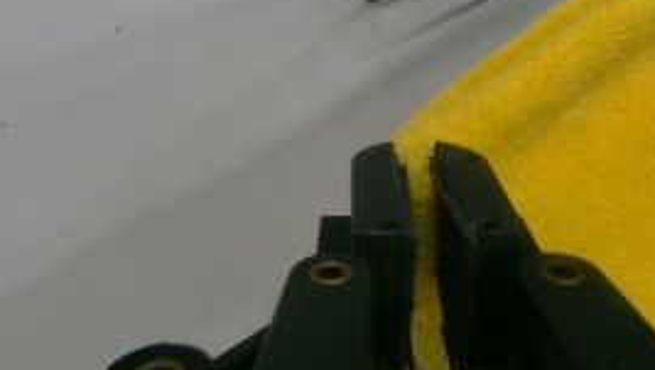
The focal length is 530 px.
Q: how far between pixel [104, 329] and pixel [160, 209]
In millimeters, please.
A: 36 millimeters
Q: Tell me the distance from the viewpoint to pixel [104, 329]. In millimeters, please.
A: 140 millimeters
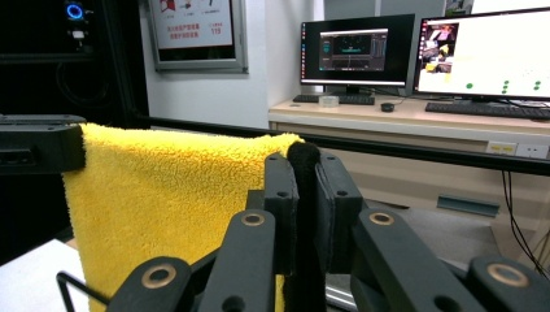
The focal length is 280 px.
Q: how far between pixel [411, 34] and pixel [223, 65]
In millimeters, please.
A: 973 millimeters
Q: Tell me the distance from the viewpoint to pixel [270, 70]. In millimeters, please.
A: 1414 millimeters
